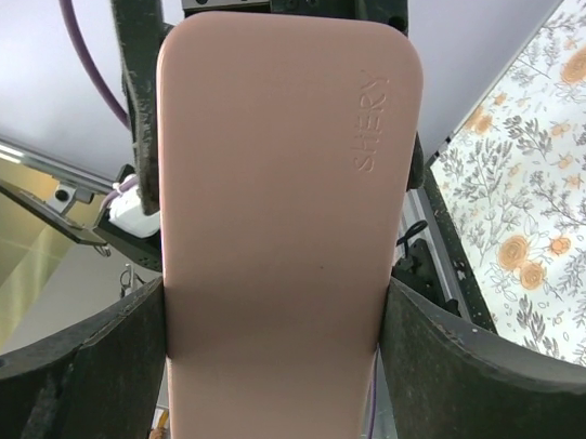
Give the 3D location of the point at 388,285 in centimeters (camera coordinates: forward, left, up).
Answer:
(13.0, -2.9, -2.0)

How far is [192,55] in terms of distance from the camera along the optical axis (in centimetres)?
10.7

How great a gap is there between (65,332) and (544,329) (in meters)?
0.42

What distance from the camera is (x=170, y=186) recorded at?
11.7 centimetres

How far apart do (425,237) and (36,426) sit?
0.62m

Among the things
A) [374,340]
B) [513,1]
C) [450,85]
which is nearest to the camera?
[374,340]

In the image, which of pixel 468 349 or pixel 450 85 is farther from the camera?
pixel 450 85

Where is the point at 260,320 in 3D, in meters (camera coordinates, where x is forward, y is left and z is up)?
(0.130, 0.010, -0.031)

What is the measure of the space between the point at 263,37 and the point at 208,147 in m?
0.03

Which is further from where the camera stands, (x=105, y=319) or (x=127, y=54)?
(x=127, y=54)

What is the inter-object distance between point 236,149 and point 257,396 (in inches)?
3.25

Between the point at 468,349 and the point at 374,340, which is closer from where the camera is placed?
the point at 468,349

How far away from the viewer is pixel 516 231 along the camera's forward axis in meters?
0.47

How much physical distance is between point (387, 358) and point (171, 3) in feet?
2.17

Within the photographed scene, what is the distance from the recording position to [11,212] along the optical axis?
2.92m

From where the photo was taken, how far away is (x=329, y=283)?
0.412 ft

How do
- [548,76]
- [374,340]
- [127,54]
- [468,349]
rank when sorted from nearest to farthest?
[468,349]
[374,340]
[127,54]
[548,76]

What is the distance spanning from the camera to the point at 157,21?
0.17 meters

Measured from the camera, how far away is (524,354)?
0.08m

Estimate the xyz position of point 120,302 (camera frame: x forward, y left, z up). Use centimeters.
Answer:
(11.0, 4.6, -2.2)

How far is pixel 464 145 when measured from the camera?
0.63 m

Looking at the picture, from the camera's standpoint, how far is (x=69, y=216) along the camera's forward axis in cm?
85.6

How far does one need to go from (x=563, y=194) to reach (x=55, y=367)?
18.91 inches
